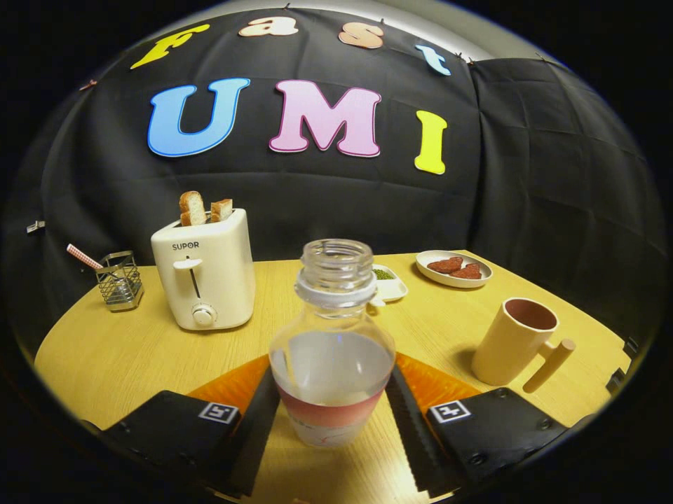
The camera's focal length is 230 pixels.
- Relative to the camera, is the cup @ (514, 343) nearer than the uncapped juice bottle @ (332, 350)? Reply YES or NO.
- NO.
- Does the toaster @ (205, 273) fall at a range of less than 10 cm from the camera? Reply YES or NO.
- NO.
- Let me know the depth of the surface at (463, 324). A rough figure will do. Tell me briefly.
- Its depth is about 31 cm.
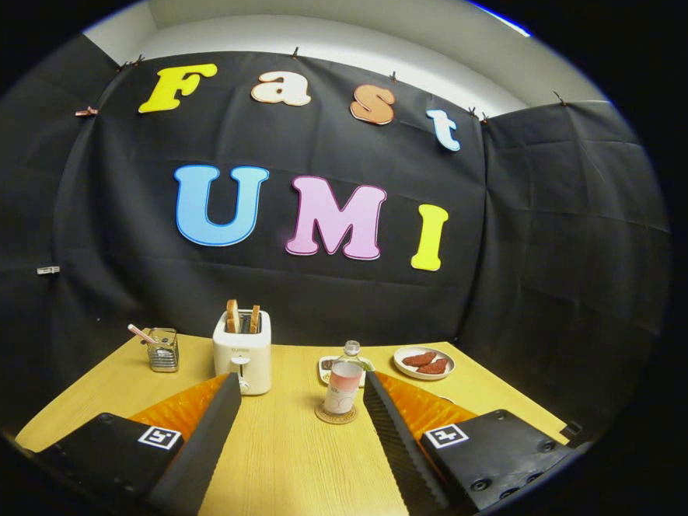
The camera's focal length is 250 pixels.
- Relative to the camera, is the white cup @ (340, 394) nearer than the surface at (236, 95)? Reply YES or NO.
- YES.
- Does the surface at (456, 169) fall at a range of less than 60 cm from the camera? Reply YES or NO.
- NO.
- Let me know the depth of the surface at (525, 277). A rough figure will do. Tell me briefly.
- Its depth is about 97 cm.
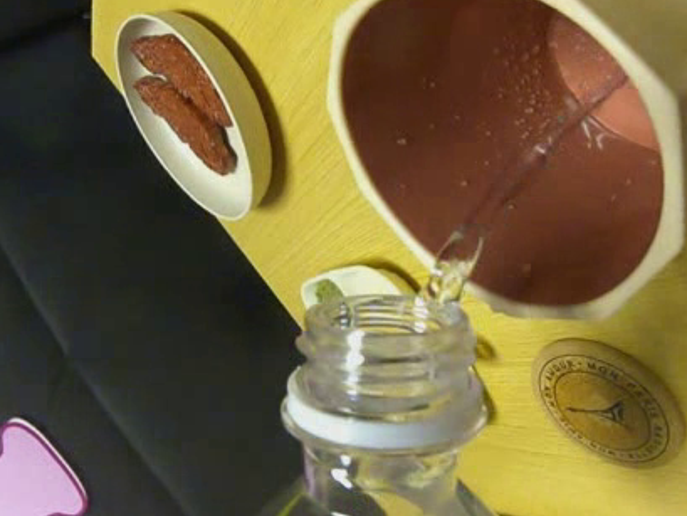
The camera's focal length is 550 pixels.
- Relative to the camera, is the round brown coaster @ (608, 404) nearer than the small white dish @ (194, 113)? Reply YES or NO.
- YES.
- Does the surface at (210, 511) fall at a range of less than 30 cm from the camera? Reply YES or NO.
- NO.
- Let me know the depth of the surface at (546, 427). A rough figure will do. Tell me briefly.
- Its depth is about 33 cm.
